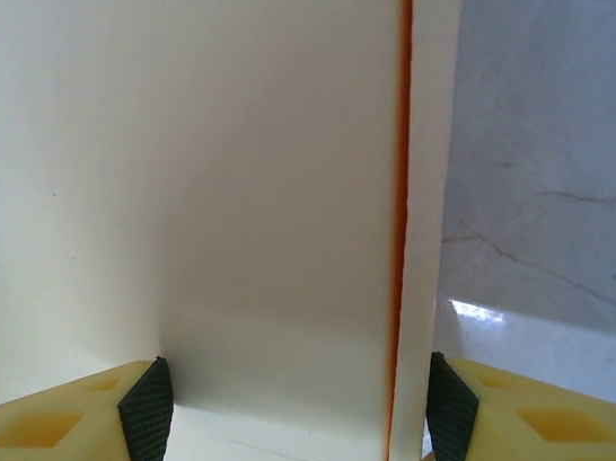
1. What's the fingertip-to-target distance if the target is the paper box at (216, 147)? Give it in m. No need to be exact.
Around 0.05 metres, I'd say.
